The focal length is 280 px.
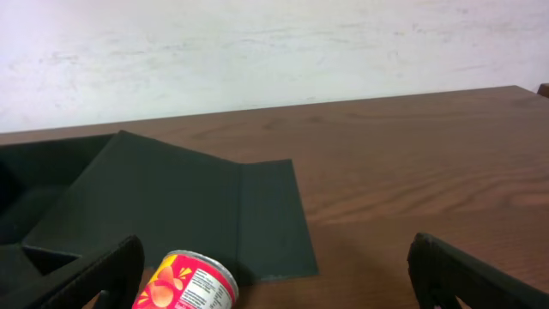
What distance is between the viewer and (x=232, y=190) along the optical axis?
0.376 m

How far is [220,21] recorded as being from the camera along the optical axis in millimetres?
528

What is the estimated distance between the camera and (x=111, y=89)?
58.9 centimetres

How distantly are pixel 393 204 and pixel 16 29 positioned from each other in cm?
72.2

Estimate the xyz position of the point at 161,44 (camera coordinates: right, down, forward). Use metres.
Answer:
(-0.217, -0.215, 0.544)

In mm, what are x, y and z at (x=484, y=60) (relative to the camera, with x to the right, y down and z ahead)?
(452, -198, 586)

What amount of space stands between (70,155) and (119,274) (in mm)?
402

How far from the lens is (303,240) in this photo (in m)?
0.300

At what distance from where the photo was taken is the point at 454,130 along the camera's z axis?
0.465 m

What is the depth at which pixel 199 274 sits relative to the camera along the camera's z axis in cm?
19.8

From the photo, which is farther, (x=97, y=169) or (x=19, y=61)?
(x=19, y=61)

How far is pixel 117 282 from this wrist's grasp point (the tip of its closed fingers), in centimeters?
4.8

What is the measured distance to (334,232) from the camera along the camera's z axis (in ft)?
1.002

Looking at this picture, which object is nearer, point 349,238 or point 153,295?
point 153,295

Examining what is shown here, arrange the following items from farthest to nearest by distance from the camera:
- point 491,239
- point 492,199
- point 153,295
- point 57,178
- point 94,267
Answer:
point 57,178 > point 492,199 > point 491,239 > point 153,295 > point 94,267

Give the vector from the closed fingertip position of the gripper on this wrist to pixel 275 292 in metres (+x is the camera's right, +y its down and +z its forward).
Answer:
(0.004, 0.092, 0.158)

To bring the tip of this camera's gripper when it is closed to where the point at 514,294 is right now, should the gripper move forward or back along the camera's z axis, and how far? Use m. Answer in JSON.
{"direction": "back", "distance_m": 0.036}

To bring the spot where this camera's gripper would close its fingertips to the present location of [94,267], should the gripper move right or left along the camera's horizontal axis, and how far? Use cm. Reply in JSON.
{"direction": "left", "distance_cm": 4.5}

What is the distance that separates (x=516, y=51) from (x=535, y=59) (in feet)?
0.165

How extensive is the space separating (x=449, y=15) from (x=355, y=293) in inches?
22.14

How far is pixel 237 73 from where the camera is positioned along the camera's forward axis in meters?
0.580

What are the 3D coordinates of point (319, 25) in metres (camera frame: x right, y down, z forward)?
(0.092, -0.249, 0.539)

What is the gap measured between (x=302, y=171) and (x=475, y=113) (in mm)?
365

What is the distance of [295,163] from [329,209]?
0.106m

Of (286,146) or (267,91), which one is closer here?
(286,146)

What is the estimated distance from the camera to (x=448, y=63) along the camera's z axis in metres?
0.588

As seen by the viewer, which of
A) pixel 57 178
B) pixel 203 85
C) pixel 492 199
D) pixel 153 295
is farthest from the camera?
pixel 203 85
